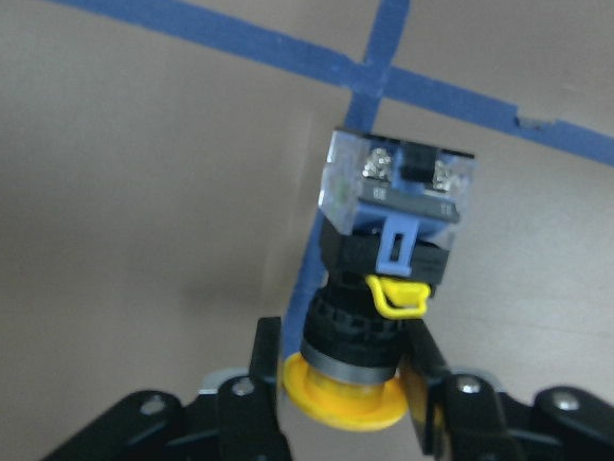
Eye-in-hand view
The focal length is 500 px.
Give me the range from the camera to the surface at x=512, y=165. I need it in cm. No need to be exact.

The surface at x=512, y=165 has a depth from the camera of 18 cm.

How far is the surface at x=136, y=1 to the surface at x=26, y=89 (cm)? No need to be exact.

The surface at x=136, y=1 and the surface at x=26, y=89 are 4 cm apart.

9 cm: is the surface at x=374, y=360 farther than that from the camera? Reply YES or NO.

YES.

